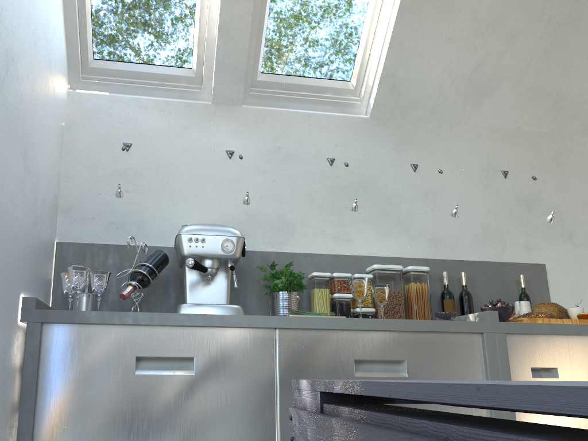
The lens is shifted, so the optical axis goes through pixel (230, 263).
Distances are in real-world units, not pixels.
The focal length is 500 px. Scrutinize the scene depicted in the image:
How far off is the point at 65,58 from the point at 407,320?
2.23m

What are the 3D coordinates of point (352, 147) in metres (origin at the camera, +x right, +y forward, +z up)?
(0.74, 3.03, 0.70)

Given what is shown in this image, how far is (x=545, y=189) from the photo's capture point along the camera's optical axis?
3.17 meters

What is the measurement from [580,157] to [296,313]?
2.37 meters

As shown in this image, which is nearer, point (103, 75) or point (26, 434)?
point (26, 434)

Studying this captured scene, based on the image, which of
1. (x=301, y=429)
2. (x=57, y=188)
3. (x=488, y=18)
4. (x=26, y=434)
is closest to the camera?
(x=301, y=429)

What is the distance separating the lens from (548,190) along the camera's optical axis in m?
3.17

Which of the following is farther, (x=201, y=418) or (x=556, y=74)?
(x=556, y=74)

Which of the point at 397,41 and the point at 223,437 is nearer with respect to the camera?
the point at 223,437

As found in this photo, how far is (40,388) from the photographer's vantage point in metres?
1.97

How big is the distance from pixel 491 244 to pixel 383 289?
104 cm

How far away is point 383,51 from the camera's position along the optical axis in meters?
2.92

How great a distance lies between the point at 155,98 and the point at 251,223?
918mm

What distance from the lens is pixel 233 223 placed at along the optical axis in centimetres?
281

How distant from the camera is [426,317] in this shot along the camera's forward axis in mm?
2716

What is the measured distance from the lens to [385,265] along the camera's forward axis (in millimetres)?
2739

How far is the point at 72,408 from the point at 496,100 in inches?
118

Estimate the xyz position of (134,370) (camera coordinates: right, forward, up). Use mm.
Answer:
(-401, 2035, -435)

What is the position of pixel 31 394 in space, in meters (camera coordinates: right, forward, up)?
(-0.78, 1.93, -0.51)

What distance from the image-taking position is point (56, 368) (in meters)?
1.99

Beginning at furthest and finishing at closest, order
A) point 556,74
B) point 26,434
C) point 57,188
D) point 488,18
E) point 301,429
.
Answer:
1. point 556,74
2. point 488,18
3. point 57,188
4. point 26,434
5. point 301,429

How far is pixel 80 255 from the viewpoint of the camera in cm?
263

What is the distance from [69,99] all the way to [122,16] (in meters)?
0.55
